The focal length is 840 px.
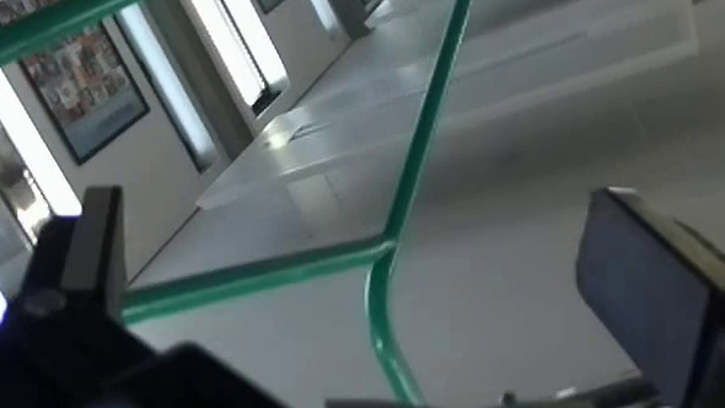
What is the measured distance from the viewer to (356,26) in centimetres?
650.2

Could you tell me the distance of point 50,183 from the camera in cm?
456.0

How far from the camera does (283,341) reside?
336.5 centimetres

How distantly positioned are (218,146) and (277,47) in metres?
0.92

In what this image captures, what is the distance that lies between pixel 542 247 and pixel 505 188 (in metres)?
0.58

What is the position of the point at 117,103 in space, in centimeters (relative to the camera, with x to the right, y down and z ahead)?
(-154.0, -62.4, 512.1)

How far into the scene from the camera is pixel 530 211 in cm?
347.5

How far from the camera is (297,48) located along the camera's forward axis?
6.26 metres

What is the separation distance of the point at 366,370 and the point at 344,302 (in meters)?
0.50

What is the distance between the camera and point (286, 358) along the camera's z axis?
3237 millimetres

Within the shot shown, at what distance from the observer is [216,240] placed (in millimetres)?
4813

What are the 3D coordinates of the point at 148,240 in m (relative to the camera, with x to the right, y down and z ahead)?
(-1.310, 0.232, 5.067)

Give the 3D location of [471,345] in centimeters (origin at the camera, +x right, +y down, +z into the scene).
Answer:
(31.8, 43.6, 283.3)

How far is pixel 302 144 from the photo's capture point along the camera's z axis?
14.144 ft

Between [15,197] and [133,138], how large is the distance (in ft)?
16.67

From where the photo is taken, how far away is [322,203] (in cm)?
461.0
